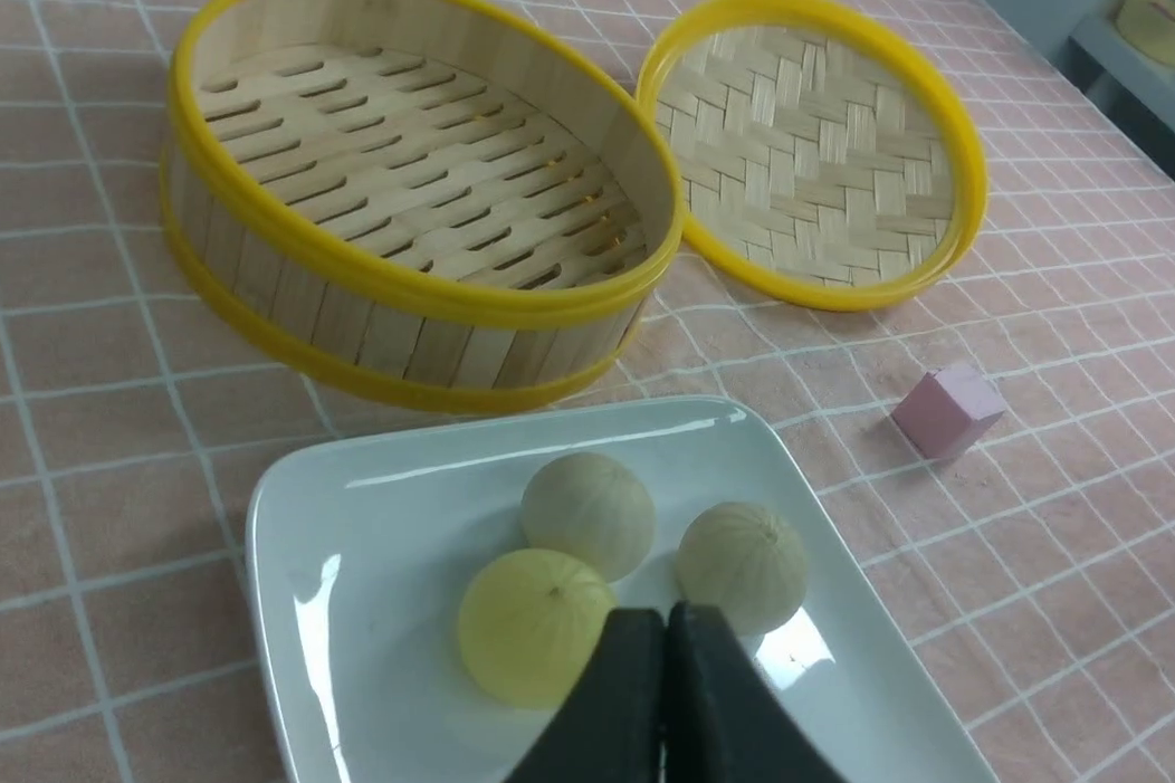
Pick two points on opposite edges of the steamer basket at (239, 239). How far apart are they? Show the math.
True size ≈ 21.8 cm
Edge pixels: (161, 207), (682, 207)
Size in the image = 682 - 161 = 521 px
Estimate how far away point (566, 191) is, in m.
0.49
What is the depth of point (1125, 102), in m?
1.26
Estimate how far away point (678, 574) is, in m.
0.39
